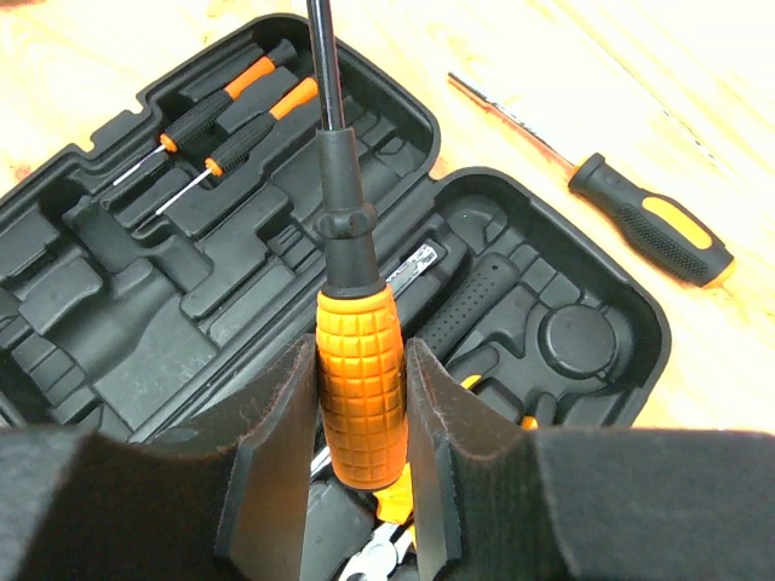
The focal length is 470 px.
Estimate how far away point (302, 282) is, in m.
0.229
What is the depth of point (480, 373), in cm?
22.2
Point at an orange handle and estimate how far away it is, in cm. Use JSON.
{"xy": [359, 329], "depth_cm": 12.2}
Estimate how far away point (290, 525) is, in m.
0.086
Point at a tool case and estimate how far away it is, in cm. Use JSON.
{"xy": [141, 315], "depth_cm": 23.8}
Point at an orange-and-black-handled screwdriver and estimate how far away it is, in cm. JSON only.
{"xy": [197, 120], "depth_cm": 26.1}
